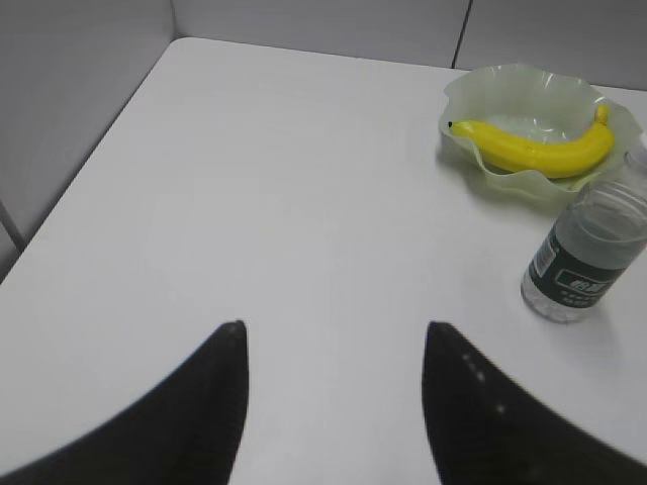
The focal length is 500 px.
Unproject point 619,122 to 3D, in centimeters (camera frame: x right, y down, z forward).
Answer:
(32.0, -11.0, 54.4)

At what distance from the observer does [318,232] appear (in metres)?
0.47

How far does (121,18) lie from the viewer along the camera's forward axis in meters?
0.55

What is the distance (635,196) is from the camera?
1.072 ft

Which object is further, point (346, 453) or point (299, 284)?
point (299, 284)

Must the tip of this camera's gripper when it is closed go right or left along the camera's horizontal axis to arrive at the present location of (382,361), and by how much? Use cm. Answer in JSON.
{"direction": "right", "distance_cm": 4.2}

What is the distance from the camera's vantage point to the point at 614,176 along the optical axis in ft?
1.10

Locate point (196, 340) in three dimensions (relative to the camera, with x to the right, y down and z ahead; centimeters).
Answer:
(-9.7, 8.9, 38.2)

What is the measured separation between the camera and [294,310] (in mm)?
406

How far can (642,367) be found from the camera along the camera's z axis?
392 millimetres

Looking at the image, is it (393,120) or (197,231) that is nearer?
(197,231)

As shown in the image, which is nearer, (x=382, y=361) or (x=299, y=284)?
(x=382, y=361)

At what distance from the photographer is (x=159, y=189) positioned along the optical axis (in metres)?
0.49

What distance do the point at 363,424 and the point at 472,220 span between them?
23.6cm

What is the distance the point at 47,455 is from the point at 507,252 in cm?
39.7

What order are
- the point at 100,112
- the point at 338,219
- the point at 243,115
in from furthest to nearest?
the point at 243,115, the point at 100,112, the point at 338,219

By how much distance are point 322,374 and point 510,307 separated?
0.17 m

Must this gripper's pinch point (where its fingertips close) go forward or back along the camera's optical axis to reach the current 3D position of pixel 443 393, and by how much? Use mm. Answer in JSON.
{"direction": "back", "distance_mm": 18}

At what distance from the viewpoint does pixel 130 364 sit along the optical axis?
1.202 feet

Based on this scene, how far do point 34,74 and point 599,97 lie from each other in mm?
574

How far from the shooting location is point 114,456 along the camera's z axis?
0.07m

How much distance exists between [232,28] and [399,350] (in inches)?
20.17

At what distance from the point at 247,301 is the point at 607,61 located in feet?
1.90

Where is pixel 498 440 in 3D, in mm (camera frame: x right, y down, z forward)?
(25, 31, 73)

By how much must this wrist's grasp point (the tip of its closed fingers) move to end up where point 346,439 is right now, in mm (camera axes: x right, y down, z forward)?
(13, 110, 219)

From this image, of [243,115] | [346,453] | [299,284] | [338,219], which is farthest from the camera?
[243,115]

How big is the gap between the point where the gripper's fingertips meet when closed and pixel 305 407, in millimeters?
251
